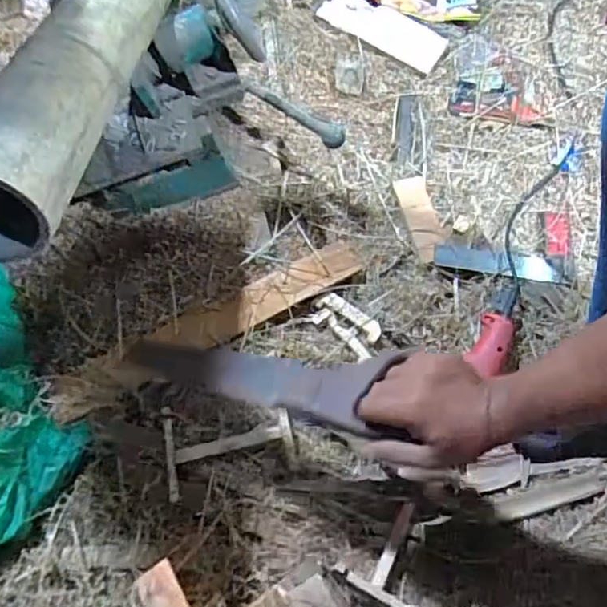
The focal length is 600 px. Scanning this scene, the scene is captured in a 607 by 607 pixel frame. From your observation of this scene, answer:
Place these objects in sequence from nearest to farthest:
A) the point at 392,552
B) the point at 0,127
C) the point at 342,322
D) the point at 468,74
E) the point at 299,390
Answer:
the point at 0,127
the point at 299,390
the point at 392,552
the point at 342,322
the point at 468,74

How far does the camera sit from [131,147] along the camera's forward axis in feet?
2.385

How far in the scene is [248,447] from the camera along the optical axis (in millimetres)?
729

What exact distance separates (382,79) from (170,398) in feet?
1.977

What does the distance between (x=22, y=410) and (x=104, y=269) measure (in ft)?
0.636

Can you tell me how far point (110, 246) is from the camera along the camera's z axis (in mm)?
821

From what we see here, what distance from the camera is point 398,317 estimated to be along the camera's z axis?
2.602 ft

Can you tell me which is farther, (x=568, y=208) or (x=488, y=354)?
(x=568, y=208)

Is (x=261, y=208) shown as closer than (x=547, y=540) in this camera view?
No

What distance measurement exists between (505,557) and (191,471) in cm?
36.9

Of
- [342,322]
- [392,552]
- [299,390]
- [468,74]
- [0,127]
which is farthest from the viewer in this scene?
[468,74]

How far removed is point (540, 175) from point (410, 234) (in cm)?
23.8

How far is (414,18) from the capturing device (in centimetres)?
99.2

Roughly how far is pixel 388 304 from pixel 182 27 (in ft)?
1.383

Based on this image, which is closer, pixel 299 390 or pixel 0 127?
pixel 0 127

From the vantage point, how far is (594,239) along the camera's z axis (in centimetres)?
82.0

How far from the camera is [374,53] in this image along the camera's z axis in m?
0.986

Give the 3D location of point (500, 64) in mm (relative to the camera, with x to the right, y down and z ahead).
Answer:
(339, -412, 951)

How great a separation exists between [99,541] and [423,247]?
0.515 m

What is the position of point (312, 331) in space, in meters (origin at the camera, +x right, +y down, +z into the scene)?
(0.016, 0.033, 0.783)

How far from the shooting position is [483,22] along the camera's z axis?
979mm

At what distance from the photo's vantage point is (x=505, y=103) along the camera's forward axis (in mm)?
924

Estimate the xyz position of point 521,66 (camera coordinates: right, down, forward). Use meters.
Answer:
(0.373, -0.408, 0.944)
